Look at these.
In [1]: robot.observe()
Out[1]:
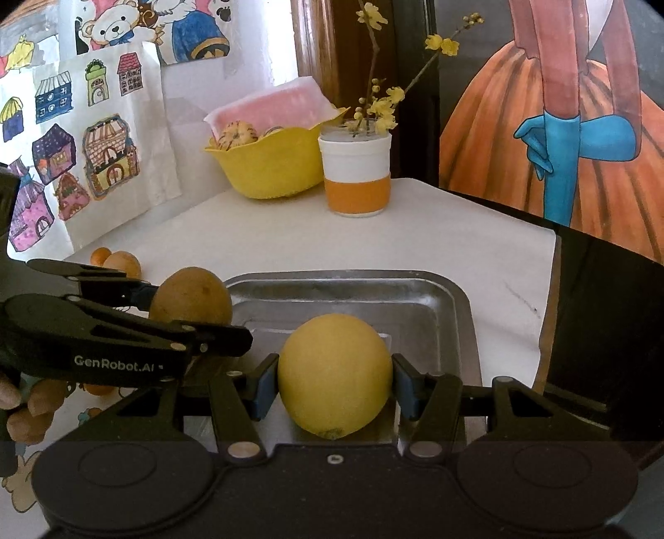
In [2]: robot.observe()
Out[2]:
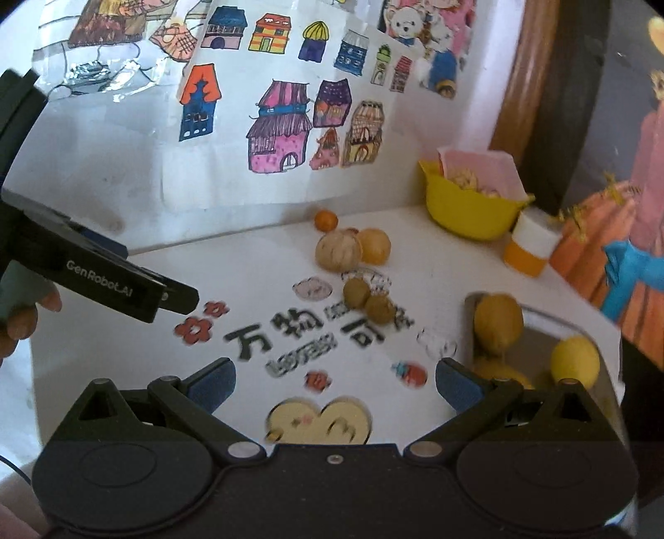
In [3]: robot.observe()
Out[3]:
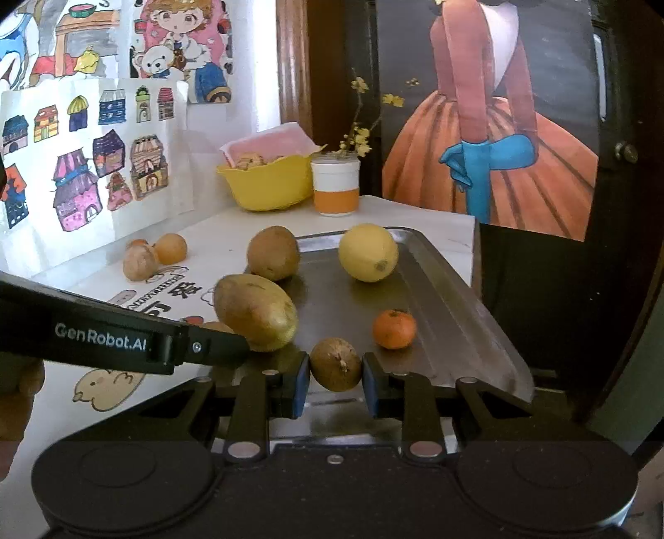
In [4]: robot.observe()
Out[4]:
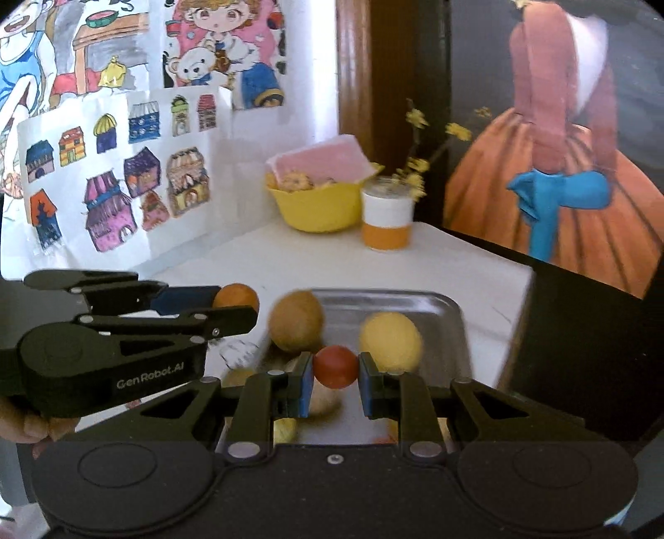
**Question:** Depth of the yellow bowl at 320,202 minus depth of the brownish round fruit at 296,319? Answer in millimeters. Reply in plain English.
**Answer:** About 190 millimeters.

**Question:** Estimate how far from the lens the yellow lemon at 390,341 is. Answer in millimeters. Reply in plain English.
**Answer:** The yellow lemon at 390,341 sits about 252 millimeters away.

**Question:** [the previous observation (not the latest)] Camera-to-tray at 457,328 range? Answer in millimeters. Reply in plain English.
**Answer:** 224 millimeters, roughly.

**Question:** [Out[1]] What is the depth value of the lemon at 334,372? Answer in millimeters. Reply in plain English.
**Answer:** Somewhere near 114 millimeters.

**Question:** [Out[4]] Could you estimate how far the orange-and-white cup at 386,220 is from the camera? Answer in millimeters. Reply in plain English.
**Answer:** Roughly 462 millimeters.

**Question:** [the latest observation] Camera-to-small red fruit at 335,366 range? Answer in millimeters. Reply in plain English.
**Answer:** Estimated at 130 millimeters.

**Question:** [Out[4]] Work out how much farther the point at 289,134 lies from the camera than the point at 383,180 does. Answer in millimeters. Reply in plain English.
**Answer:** About 108 millimeters further away.

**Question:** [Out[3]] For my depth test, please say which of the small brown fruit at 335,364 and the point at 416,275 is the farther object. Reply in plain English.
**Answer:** The point at 416,275, it's more distant.

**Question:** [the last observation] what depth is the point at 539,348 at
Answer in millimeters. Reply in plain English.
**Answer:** It's roughly 741 millimeters from the lens.

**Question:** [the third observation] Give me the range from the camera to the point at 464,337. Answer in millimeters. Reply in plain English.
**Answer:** It's about 213 millimeters away.

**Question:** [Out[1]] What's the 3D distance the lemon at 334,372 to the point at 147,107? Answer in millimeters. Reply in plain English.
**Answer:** ~444 millimeters

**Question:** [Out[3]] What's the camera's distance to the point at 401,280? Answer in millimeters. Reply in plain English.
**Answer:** It's roughly 303 millimeters from the lens.

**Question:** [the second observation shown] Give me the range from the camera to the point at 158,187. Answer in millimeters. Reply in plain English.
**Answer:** Roughly 274 millimeters from the viewpoint.

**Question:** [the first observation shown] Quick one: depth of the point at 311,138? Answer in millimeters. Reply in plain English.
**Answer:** 346 millimeters or so.

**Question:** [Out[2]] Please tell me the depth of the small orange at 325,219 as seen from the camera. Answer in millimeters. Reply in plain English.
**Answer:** Its depth is about 410 millimeters.

